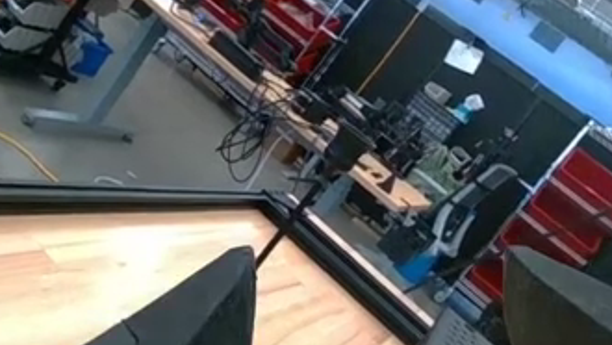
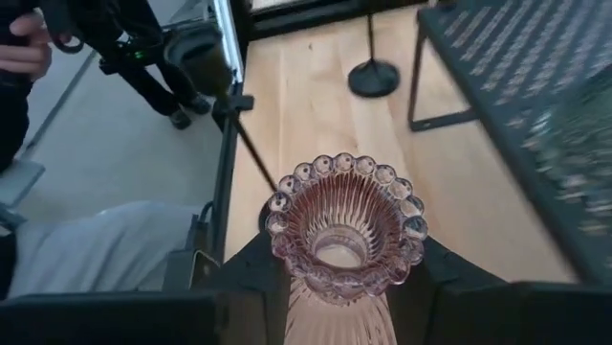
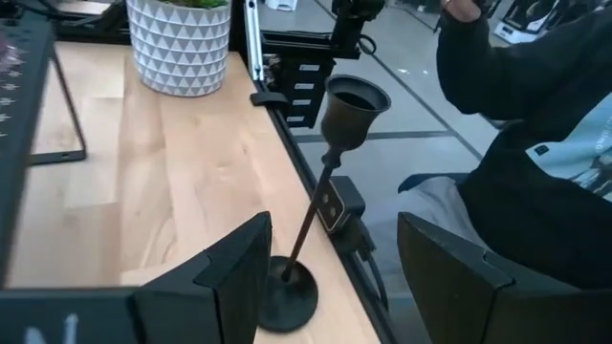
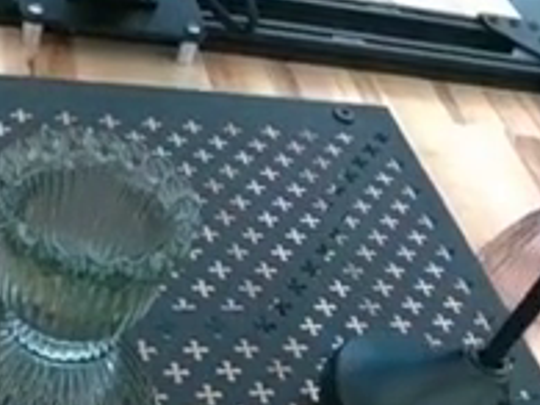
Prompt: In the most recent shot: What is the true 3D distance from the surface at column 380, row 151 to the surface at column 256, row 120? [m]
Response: ~0.05m

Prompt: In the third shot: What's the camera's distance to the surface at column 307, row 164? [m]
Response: Roughly 0.42m.

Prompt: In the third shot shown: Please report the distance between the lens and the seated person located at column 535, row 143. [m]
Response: I'd say 0.59m.

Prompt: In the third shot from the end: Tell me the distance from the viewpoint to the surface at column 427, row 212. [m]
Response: 0.29m.

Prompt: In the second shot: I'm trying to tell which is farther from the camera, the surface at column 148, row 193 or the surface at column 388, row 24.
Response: the surface at column 148, row 193

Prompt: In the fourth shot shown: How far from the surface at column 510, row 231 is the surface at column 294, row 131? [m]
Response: I'd say 0.24m.

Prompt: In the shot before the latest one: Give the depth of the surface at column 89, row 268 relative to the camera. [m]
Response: 0.25m or so.

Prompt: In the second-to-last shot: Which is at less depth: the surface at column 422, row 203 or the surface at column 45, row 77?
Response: The closer one is the surface at column 45, row 77.

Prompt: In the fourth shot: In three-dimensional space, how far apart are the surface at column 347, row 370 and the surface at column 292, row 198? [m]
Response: About 0.08m, straight-line.

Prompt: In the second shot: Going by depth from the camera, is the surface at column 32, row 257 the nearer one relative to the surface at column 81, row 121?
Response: yes

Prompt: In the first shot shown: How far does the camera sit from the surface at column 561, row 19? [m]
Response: 4.51m from the camera.

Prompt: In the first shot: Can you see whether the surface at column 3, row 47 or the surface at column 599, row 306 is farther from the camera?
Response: The surface at column 3, row 47 is the more distant one.

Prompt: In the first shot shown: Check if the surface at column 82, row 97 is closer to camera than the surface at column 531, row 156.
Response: yes

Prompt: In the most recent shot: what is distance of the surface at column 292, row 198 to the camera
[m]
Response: Approximately 0.33m.

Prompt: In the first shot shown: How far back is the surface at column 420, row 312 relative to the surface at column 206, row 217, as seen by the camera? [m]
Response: 0.18m farther.

